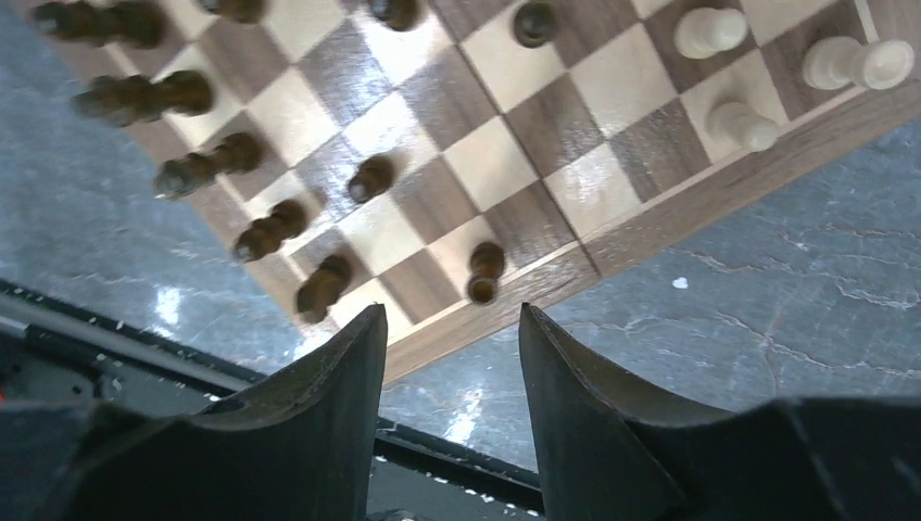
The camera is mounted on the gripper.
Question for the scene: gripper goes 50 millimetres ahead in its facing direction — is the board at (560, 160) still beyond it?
yes
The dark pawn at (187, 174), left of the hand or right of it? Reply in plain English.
To center on the dark pawn at (187, 174), the arm must translate left.
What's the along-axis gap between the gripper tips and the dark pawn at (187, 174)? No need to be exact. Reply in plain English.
The fingertips would draw even with the dark pawn at (187, 174) after a forward move of 46 millimetres.
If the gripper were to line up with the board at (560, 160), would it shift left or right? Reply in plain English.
Horizontally, the board at (560, 160) is offset from the gripper to the right.
